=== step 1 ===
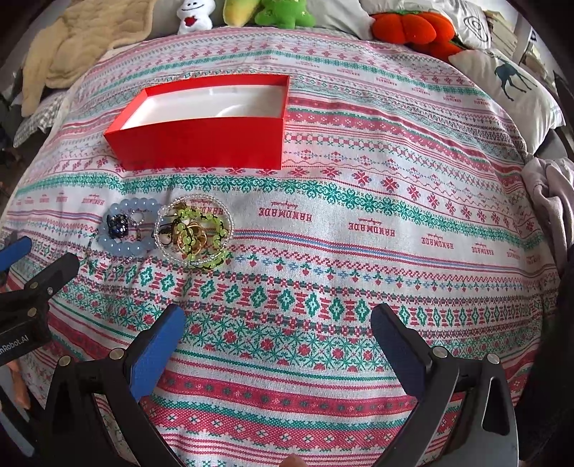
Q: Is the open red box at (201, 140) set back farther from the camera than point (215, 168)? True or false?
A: False.
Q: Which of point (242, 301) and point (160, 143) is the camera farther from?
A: Point (160, 143).
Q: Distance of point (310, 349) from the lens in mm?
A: 123 mm.
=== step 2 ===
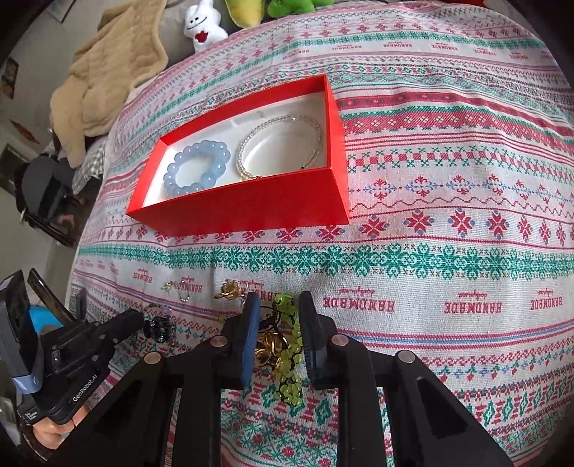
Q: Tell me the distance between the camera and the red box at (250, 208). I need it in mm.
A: 136 mm.
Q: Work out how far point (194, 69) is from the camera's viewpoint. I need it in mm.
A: 324 mm.
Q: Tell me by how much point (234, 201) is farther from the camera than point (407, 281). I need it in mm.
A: 24 mm.
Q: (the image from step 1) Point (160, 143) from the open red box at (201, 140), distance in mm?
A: 43 mm.
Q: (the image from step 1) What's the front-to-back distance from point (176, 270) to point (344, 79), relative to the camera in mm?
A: 128 mm.
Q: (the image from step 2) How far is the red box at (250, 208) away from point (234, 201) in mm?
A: 12 mm.
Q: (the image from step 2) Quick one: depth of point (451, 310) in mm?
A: 91 mm.
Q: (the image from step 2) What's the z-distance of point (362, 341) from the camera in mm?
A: 108 mm.
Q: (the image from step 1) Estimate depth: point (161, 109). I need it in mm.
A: 191 mm.
